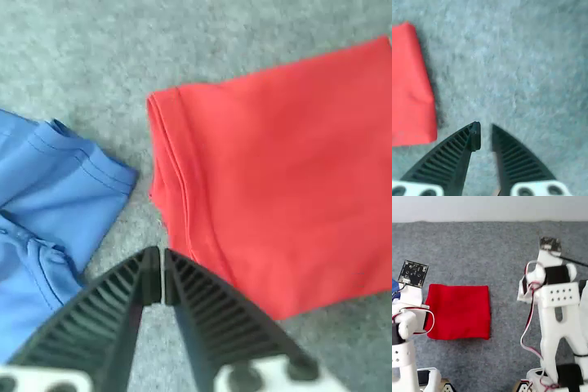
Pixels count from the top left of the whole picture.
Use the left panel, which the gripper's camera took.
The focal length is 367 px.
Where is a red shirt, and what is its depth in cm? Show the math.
Pixel: (287, 171)
Endpoints: (266, 69), (324, 304)
Size in pixels = sqrt((324 - 266)^2 + (304 - 69)^2) = 242 px
Real size ≈ 15.0 cm
Distance = focal length * real size / size in pixels = 367 * 15.0 / 242 = 22.7 cm
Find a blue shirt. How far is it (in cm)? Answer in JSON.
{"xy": [11, 211], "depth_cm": 27.7}
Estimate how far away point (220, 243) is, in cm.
22.8
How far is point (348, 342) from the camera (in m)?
0.233
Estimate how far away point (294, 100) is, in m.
0.235
